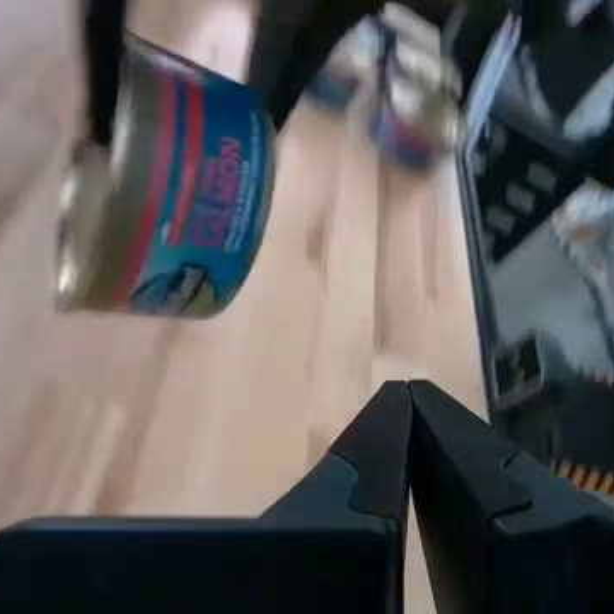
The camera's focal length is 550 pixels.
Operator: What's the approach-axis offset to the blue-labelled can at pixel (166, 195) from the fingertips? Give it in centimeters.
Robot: Counting only the direction the gripper points, the blue-labelled can at pixel (166, 195) is ahead of the jaw tips by 4 cm.
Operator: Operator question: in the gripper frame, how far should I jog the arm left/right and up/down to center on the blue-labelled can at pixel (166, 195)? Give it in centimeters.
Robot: The sideways and vertical offset from the gripper's axis to the blue-labelled can at pixel (166, 195) is 6 cm left and 4 cm up.
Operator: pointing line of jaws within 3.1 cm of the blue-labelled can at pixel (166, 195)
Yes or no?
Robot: no
